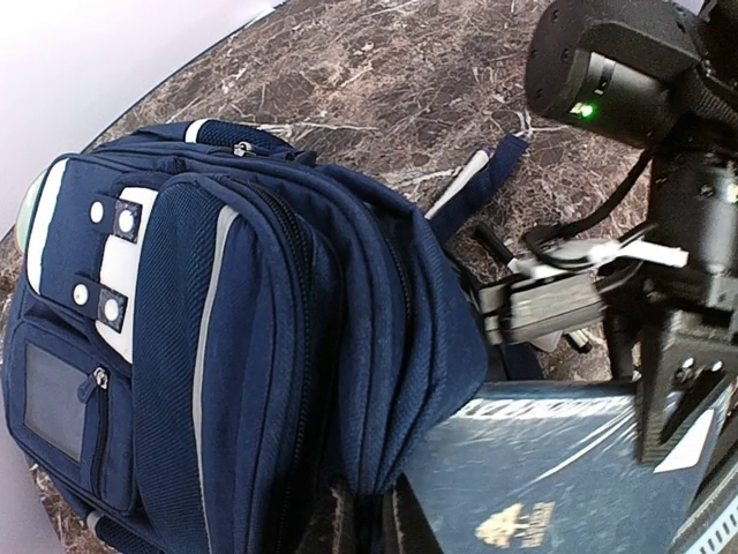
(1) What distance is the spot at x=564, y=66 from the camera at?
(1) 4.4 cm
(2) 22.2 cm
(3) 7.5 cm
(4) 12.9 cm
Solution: (4)
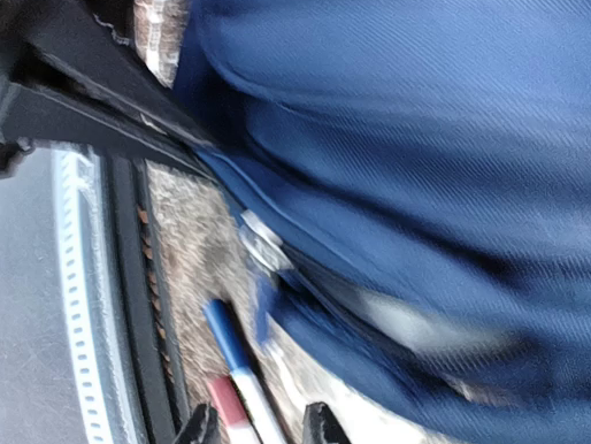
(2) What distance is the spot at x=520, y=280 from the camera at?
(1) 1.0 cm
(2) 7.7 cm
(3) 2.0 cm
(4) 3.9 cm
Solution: (2)
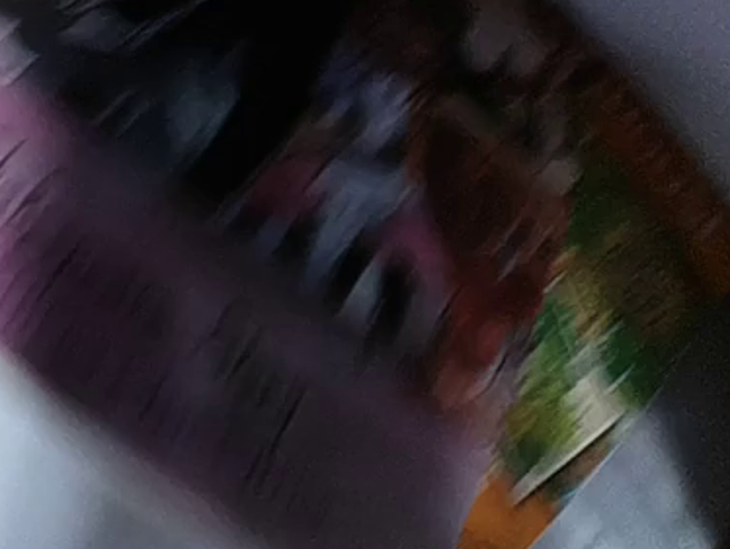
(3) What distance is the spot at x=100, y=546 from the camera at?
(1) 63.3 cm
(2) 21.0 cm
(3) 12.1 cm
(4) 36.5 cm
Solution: (3)
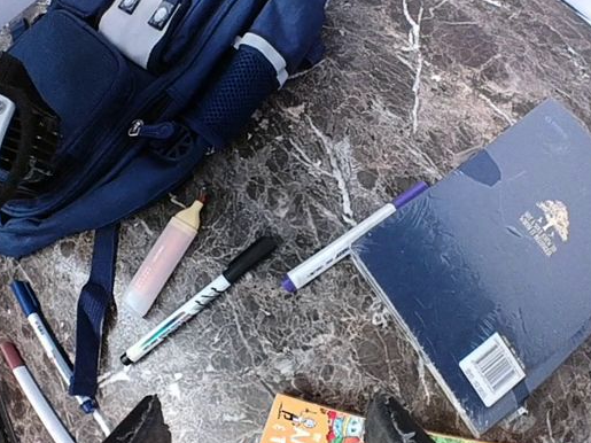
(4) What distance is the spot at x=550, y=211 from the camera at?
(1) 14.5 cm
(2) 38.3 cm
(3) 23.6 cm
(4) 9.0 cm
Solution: (3)
